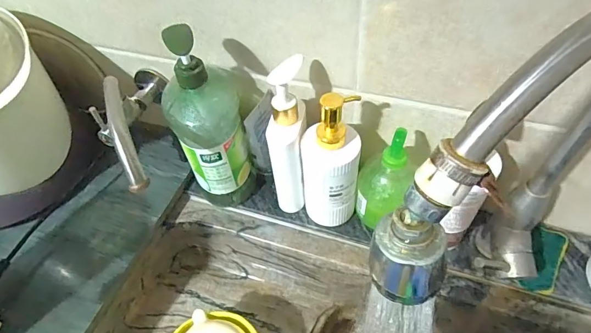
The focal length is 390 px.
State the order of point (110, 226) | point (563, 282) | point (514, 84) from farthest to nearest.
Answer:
1. point (110, 226)
2. point (563, 282)
3. point (514, 84)

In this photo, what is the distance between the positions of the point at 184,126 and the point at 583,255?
0.55 meters

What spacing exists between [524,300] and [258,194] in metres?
0.39

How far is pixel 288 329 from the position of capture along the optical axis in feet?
1.89

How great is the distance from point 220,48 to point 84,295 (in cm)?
37.8

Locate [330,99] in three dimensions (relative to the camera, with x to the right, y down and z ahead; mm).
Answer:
(38, -73, 421)

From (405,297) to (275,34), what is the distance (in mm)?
335

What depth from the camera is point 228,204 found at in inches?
23.70

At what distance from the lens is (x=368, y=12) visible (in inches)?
16.11

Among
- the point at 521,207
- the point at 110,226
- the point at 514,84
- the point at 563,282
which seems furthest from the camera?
the point at 110,226

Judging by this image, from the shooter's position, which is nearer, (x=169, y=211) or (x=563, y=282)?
(x=563, y=282)

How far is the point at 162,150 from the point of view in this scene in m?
0.66

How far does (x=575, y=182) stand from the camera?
1.593 ft

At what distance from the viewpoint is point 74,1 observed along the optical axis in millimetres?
555

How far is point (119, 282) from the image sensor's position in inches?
21.32

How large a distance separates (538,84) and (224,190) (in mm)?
437

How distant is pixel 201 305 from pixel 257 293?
0.09 meters

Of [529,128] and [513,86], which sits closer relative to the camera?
[513,86]

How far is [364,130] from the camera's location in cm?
53.1

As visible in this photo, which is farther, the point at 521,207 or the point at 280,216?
the point at 280,216

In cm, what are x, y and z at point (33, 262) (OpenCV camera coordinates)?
(-38.1, 14.0, 56.7)

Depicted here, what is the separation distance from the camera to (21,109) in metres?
0.54

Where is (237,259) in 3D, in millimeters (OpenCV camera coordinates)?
(-93, 147, 616)
